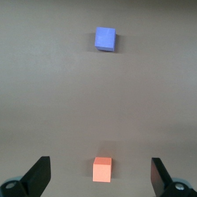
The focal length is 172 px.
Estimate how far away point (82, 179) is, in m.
0.656
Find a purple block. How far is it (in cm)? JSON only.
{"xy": [105, 39], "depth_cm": 54.2}
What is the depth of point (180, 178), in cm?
64.2
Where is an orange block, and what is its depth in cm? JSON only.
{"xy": [102, 169], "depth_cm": 59.2}
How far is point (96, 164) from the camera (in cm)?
59.2
